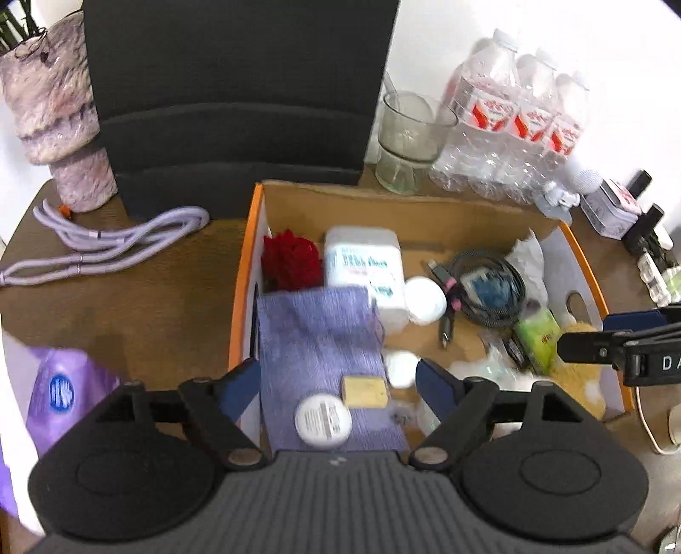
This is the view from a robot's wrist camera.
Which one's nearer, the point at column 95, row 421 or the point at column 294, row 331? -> the point at column 95, row 421
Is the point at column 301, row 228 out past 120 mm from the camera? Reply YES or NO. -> YES
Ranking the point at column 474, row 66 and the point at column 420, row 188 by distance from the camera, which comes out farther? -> the point at column 420, row 188
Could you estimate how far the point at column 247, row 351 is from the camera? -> roughly 188 mm
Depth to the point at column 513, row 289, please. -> roughly 277 mm
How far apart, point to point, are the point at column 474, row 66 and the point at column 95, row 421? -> roughly 405 mm
